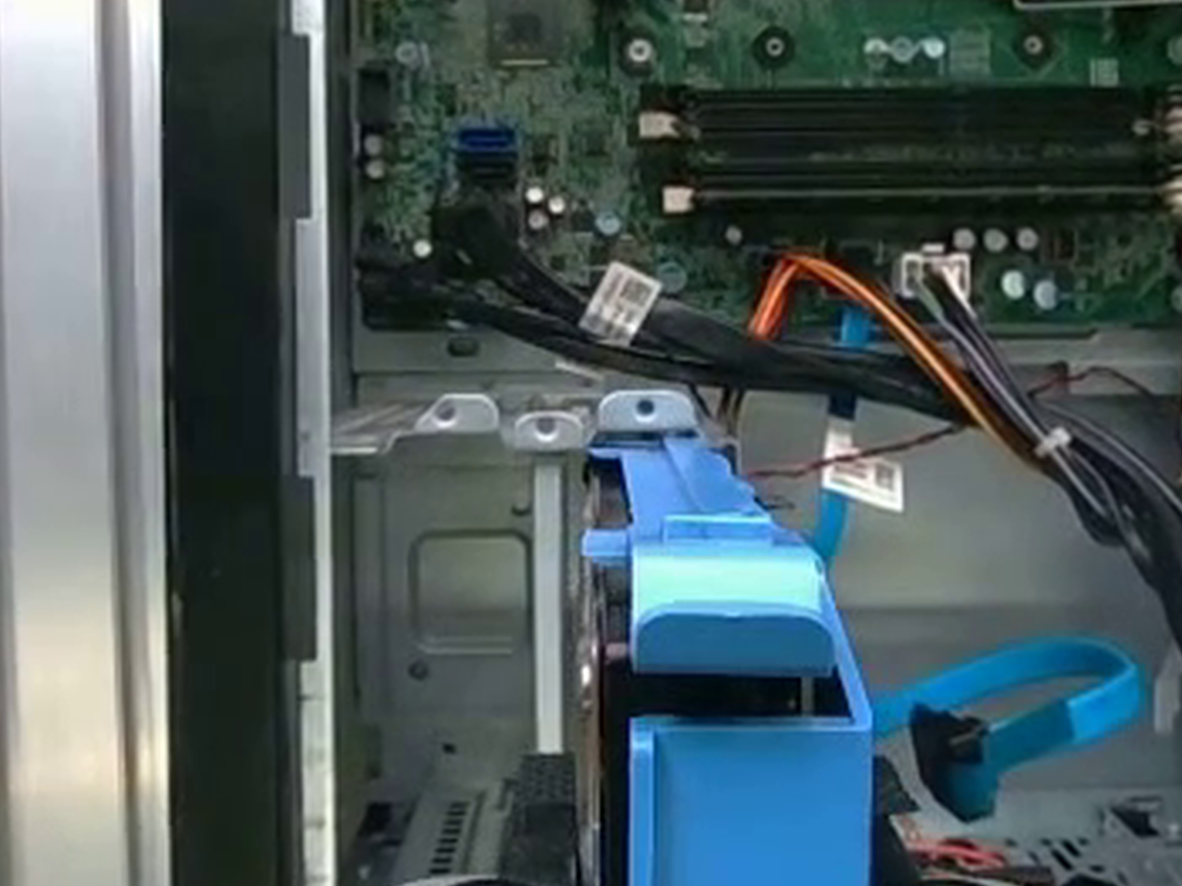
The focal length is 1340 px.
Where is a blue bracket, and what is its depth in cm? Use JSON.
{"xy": [749, 810], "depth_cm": 10.9}
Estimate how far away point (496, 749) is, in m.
0.396
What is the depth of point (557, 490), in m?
0.245
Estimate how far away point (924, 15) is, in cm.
38.4
